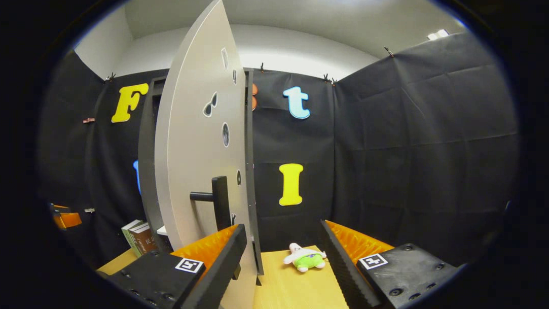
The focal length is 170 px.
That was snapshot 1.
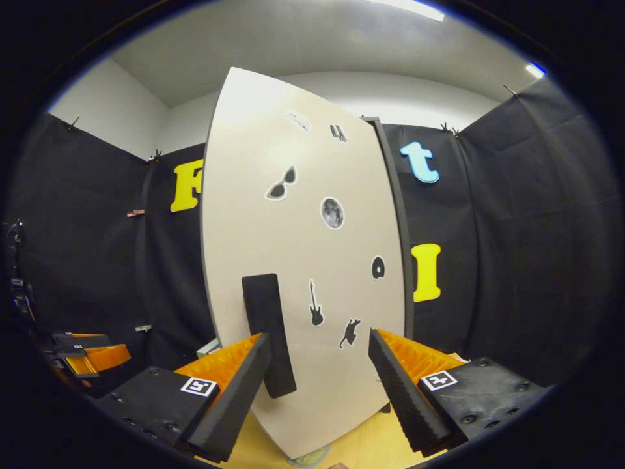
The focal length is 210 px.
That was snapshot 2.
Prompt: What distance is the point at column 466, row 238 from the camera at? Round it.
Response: 39 centimeters

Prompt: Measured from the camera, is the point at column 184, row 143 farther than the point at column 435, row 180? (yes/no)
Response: yes

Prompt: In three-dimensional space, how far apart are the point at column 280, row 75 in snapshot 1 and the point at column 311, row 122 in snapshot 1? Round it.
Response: 21 centimeters

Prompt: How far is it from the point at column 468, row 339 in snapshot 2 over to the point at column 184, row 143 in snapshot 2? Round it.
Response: 133 centimeters

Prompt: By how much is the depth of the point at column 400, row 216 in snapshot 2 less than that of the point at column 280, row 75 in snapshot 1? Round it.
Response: 31 centimeters

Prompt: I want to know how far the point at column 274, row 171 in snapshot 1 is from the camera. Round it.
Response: 44 centimeters

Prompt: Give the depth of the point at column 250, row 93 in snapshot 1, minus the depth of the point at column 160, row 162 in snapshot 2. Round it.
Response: -25 centimeters

